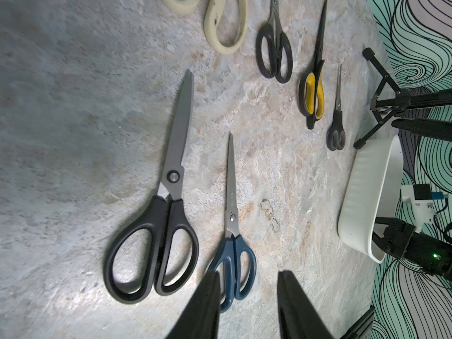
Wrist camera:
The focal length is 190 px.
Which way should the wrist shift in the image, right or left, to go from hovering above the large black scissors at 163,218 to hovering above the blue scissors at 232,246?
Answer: right
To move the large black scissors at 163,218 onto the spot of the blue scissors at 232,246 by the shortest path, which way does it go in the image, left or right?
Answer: right
